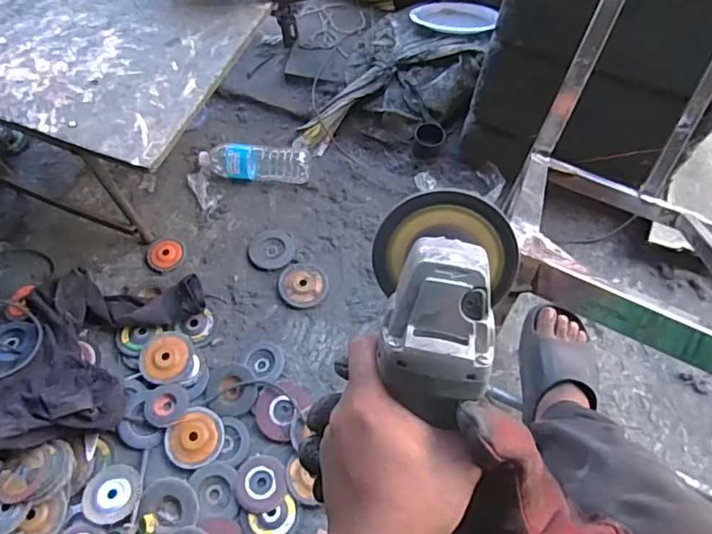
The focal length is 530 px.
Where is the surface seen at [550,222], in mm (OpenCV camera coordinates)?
(426, -105, 1200)

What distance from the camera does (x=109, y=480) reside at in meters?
0.879

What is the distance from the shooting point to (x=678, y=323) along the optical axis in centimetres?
35.0

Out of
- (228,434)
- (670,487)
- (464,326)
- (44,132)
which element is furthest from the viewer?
(228,434)

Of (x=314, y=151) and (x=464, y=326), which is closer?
(x=464, y=326)

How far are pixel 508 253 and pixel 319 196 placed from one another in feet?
2.880

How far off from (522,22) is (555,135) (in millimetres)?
278

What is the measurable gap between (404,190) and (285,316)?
0.399m

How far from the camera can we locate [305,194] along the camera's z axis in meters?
1.205

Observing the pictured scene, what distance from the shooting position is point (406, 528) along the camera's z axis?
0.304 metres

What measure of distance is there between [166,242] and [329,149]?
0.428m

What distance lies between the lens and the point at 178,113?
30.77 inches

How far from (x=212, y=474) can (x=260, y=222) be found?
1.684 ft

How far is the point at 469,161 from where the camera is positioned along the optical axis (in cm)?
125.0

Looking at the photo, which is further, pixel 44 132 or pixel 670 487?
pixel 44 132

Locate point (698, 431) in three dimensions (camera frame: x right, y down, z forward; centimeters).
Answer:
(59.1, 27.9, 99.2)

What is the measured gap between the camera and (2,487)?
0.835 m

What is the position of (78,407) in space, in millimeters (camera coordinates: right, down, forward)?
(-456, 226, 866)

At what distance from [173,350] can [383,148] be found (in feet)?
2.150

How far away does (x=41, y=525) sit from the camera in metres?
0.830

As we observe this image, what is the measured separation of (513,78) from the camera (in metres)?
0.981

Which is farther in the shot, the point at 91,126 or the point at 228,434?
the point at 228,434

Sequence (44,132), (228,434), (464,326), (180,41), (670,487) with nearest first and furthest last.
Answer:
(464,326) < (670,487) < (44,132) < (180,41) < (228,434)
